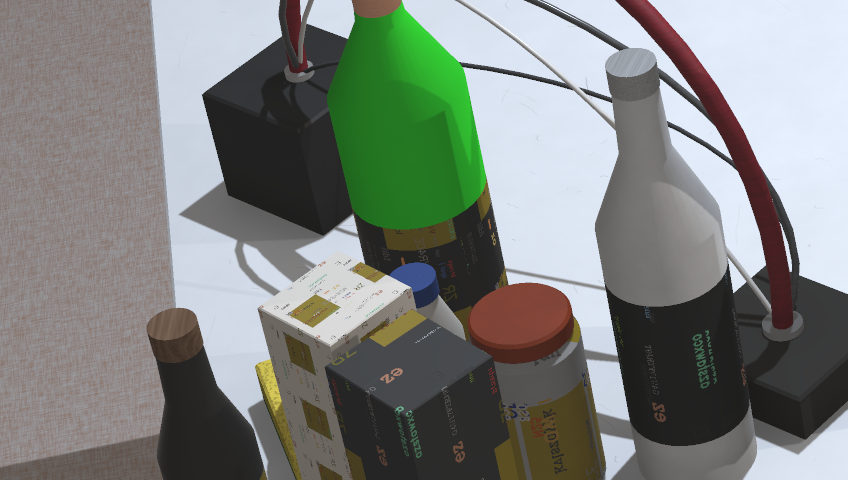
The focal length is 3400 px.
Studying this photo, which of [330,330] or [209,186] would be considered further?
[209,186]

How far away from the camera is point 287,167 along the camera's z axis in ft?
7.83

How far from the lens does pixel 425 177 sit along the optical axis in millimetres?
2105

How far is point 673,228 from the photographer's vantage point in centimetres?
200.3

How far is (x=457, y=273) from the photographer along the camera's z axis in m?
2.15

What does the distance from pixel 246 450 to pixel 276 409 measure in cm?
20.5

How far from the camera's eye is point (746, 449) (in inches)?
83.29

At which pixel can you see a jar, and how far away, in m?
[541, 381], 2.059 m

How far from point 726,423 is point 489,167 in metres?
0.41

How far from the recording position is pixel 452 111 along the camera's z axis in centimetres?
209.5

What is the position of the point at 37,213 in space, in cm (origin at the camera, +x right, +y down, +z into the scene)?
(-42.9, -2.9, 377.0)

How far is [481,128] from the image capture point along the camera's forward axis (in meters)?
2.48

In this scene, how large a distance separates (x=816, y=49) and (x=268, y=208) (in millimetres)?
418

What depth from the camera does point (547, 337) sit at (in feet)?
6.72

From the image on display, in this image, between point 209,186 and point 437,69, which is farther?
point 209,186

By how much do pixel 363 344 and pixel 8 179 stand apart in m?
1.92

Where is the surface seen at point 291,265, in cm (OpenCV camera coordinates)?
(-9.3, 1.8, 238.5)
